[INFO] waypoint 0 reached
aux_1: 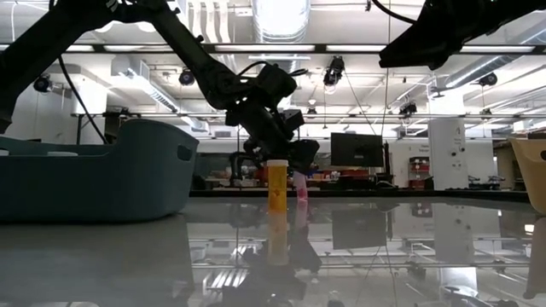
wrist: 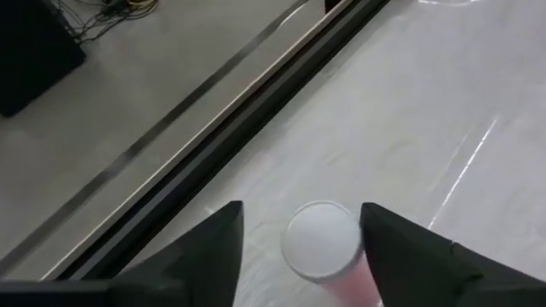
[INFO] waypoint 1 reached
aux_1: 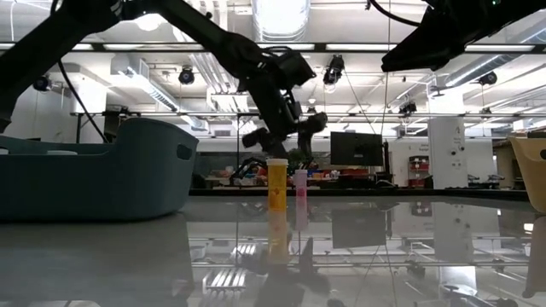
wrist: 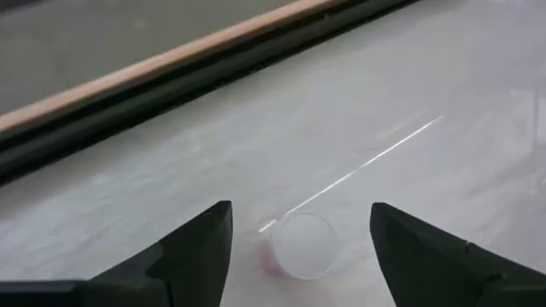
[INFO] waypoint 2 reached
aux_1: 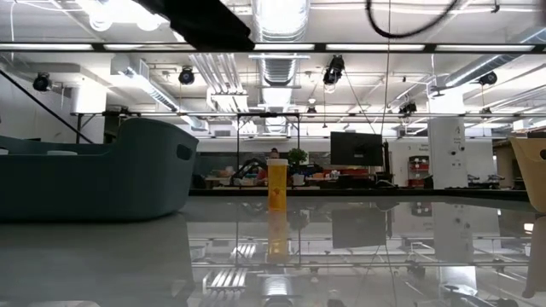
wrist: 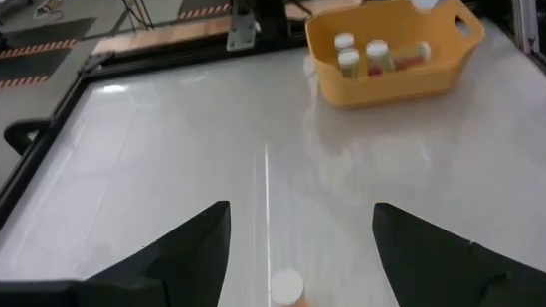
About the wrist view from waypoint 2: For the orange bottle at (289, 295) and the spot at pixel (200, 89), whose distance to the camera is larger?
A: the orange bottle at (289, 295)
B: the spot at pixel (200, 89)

B

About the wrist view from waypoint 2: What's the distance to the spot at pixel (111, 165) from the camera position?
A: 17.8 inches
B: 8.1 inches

A

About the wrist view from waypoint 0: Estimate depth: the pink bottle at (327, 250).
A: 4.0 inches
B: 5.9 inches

A

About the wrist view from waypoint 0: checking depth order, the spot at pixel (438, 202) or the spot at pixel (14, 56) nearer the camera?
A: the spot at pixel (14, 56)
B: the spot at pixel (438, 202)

B

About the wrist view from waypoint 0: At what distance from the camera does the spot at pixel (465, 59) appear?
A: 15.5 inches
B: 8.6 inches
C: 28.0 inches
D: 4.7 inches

B

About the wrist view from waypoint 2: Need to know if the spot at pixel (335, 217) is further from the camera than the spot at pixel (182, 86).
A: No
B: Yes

A

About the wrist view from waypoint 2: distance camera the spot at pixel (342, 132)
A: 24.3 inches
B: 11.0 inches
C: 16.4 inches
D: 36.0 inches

C

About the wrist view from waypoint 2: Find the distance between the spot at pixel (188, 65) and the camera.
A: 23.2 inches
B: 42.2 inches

A

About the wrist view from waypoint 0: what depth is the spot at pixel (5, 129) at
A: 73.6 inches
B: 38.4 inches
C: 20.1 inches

A

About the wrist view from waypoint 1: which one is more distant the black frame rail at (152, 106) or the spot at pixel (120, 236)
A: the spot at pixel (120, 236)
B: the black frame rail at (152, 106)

B

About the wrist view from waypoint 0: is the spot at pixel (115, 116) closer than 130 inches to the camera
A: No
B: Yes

B

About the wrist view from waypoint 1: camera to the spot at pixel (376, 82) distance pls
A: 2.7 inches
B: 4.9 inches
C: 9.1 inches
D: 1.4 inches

C

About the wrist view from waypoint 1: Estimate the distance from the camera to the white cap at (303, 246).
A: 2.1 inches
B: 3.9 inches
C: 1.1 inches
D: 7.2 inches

D

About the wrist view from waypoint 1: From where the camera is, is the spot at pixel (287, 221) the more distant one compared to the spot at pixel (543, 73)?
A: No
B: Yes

A

